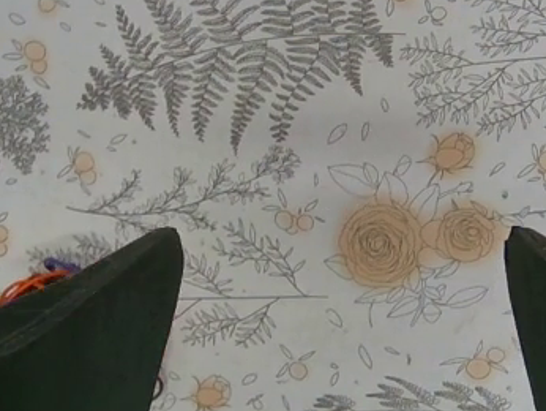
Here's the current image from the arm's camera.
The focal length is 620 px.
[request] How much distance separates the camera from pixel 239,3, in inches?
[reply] ~11.5 in
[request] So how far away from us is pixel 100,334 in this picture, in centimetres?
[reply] ~10.7 cm
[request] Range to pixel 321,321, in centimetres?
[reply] ~31.1 cm
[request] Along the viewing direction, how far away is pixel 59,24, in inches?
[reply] ~12.3 in
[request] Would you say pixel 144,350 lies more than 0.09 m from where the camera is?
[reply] Yep
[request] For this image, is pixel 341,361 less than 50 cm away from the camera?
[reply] Yep
